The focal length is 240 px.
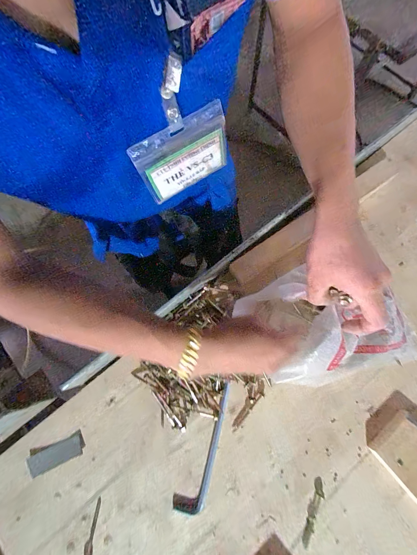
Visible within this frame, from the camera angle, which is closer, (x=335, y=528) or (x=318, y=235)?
(x=318, y=235)

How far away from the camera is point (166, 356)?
25.2 centimetres

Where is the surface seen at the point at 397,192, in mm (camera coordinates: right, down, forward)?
(355, -159, 459)

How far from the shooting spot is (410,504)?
0.327 m

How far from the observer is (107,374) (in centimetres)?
37.8

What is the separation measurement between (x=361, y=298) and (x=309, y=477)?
0.918 ft

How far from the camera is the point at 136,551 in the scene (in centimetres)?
32.4

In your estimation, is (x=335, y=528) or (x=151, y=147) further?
(x=335, y=528)

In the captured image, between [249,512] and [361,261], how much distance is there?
0.361 meters

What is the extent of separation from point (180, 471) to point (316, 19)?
0.561 metres

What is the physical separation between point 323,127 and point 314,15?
104 millimetres

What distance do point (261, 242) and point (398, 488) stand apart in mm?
388

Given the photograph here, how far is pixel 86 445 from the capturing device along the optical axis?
0.354m

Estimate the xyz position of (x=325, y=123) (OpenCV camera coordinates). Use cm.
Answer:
(12.3, -16.3, 25.7)

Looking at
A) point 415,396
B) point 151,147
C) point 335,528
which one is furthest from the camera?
point 415,396

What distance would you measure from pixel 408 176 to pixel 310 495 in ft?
1.864

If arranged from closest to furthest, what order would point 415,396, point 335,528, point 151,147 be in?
point 151,147
point 335,528
point 415,396

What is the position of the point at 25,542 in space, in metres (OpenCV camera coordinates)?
(-0.245, 0.356, 0.327)

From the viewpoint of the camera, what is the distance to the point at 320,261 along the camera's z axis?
247 mm

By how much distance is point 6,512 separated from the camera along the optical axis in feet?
1.087

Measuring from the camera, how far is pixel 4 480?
0.338 metres

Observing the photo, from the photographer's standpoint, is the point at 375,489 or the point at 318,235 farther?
the point at 375,489

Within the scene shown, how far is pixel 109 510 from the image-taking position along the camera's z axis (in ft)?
1.106
